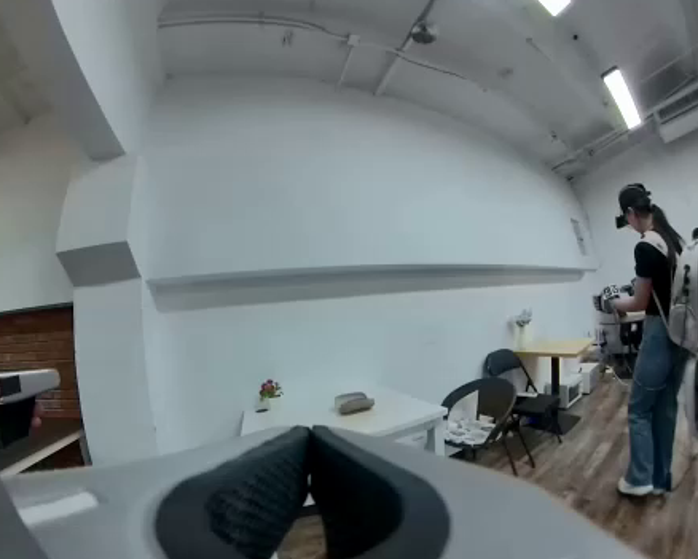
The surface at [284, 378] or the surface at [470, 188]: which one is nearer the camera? Of the two, the surface at [284, 378] and the surface at [470, 188], the one nearest the camera is the surface at [284, 378].
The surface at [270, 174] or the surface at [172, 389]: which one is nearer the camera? Of the two, the surface at [270, 174] and the surface at [172, 389], the one nearest the camera is the surface at [172, 389].
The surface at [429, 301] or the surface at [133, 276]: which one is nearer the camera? Of the two, the surface at [429, 301] and the surface at [133, 276], the one nearest the camera is the surface at [133, 276].
